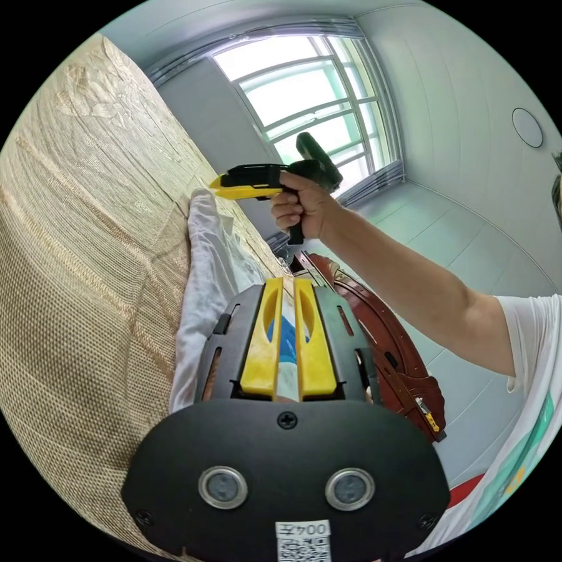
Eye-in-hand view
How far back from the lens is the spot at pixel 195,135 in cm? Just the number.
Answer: 172
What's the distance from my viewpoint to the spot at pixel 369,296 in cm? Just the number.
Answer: 212
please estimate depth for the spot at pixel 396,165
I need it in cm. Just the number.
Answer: 292
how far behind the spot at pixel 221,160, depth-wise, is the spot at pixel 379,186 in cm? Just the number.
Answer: 106
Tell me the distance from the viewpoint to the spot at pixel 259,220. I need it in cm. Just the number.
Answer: 291
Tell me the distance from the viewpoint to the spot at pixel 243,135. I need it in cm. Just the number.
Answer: 195
